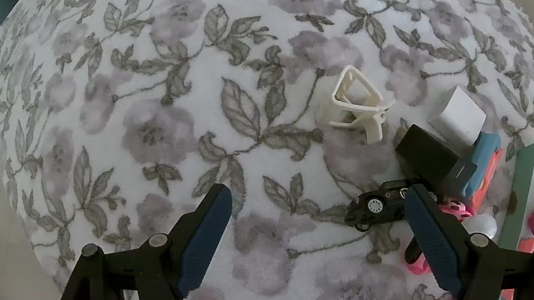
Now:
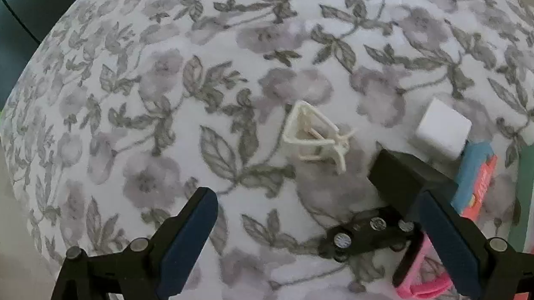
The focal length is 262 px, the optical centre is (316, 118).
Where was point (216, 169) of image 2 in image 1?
[237, 125]
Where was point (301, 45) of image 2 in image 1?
[333, 13]
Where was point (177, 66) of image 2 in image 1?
[198, 12]
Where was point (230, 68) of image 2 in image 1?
[259, 22]
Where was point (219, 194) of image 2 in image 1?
[239, 153]
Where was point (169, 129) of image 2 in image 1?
[184, 77]
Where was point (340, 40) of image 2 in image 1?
[371, 16]
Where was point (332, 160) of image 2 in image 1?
[362, 129]
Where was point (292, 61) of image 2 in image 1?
[324, 27]
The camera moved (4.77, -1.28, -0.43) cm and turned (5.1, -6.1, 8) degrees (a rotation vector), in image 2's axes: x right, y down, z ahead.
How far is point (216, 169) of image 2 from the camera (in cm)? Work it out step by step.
In image 1: (237, 125)
Lens distortion: too large to triangulate
Depth ≈ 21.1 cm
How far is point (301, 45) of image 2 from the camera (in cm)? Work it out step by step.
In image 1: (333, 13)
Lens distortion: too large to triangulate
Depth ≈ 26.6 cm
